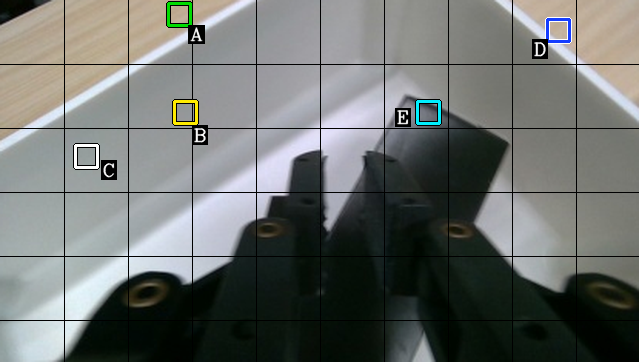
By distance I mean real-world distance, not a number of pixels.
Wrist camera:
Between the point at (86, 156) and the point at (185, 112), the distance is 2 in.
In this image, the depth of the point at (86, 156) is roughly 6 in.
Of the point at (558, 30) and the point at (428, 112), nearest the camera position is the point at (428, 112).
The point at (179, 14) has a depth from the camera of 10 in.
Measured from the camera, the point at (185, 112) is 7 in away.
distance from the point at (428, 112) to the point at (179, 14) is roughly 8 in
